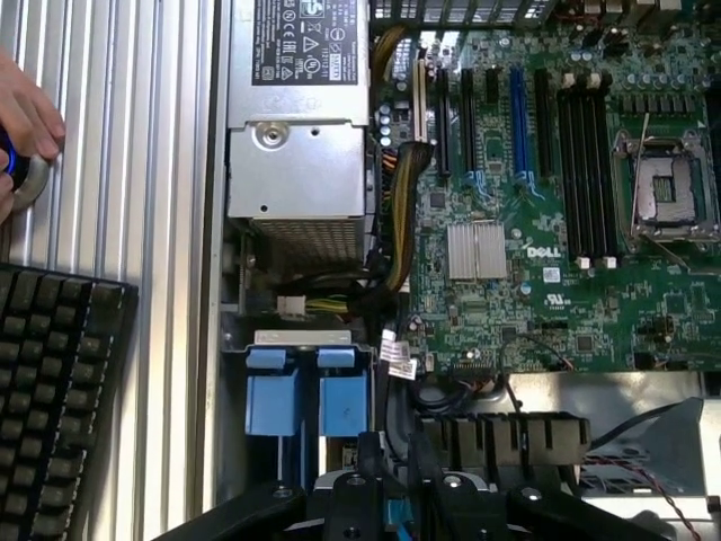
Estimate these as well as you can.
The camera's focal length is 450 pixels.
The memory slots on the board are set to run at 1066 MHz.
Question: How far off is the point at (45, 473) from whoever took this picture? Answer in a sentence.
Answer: Judging by eye, the point at (45, 473) is 31.2 cm from the camera.

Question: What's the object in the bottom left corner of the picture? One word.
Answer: Keyboard

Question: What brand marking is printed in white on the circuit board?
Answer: It has DELL printed on it.

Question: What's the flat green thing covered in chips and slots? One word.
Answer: Motherboard

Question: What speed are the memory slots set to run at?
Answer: They're set to run at 1066 MHz.

